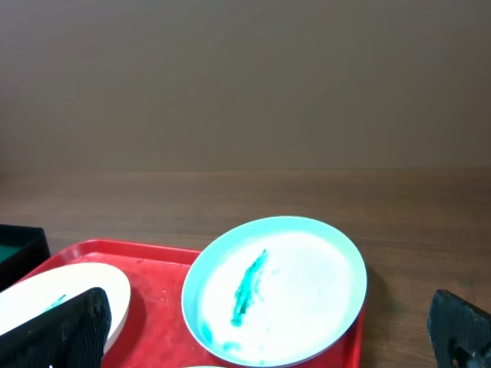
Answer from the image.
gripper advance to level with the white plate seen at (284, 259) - 231 millimetres.
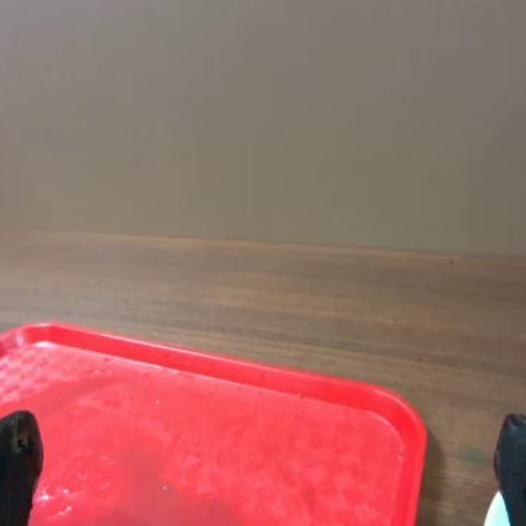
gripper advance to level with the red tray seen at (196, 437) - 187 millimetres.
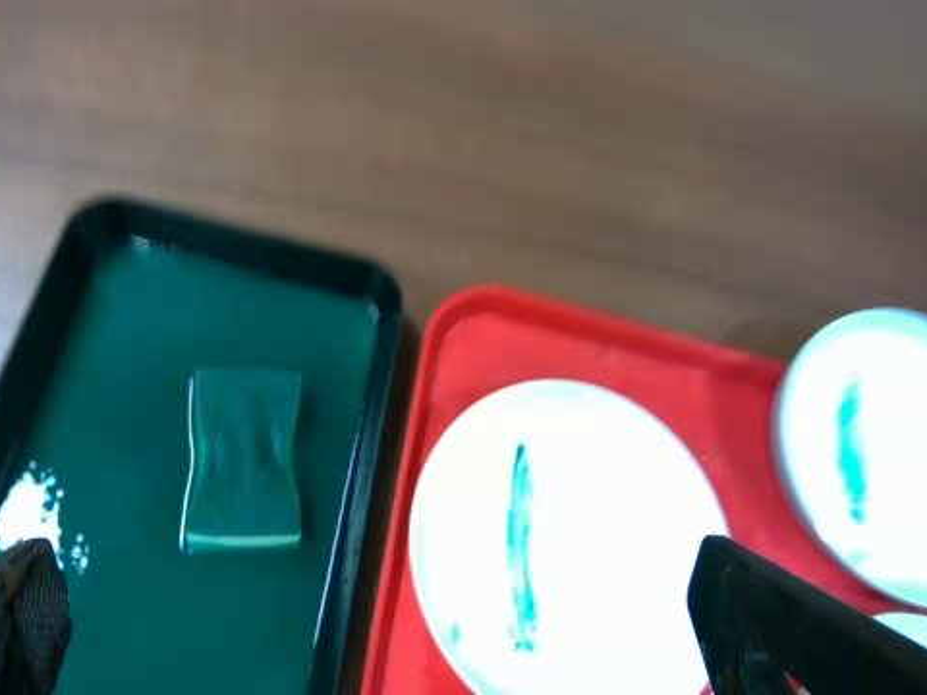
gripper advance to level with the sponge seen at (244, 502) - 170 millimetres.
